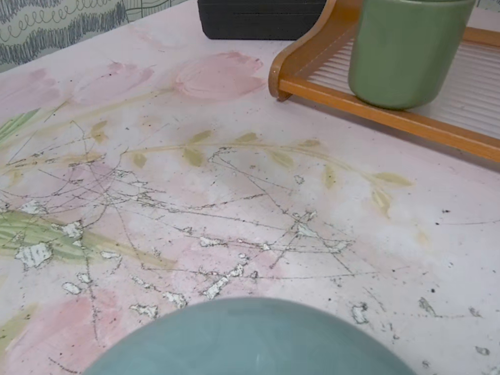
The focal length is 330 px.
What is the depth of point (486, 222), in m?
0.22
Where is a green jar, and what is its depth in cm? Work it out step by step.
Location: (420, 0)
Endpoints: (360, 17), (460, 40)
Span in pixels = sqrt((460 - 360)^2 + (40 - 17)^2) = 103 px
Real span: about 7.0 cm
Depth = focal length * real span / span in pixels = 330 * 7.0 / 103 = 22.4 cm
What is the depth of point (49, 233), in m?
0.26
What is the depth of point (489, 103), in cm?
28.9
